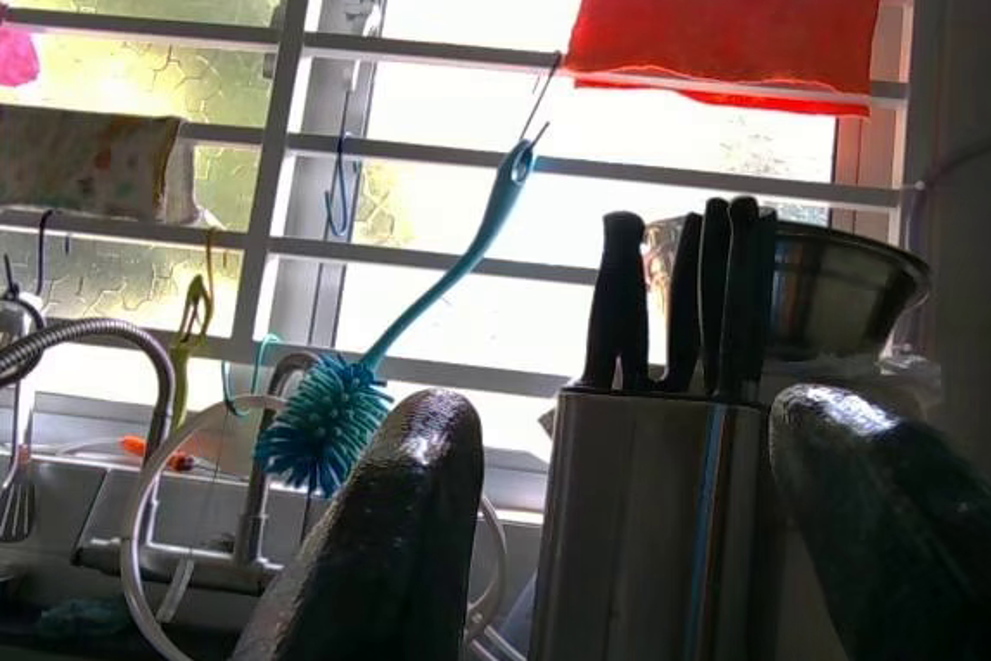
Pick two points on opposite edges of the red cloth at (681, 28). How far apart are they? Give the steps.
Physical span ≈ 28.8 cm
Edge pixels: (576, 19), (873, 46)
Span in pixels = √((873 − 576)² + (46 − 19)²) = 298 px
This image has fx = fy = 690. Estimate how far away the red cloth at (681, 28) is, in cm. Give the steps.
Depth = focal length × physical span ÷ span in pixels = 690 × 28.8 ÷ 298 = 66.7 cm
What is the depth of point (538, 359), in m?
0.663
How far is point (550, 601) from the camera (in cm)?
34.9
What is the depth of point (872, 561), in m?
0.073
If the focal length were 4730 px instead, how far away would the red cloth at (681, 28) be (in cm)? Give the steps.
Depth = focal length × physical span ÷ span in pixels = 4730 × 28.8 ÷ 298 = 457.1 cm
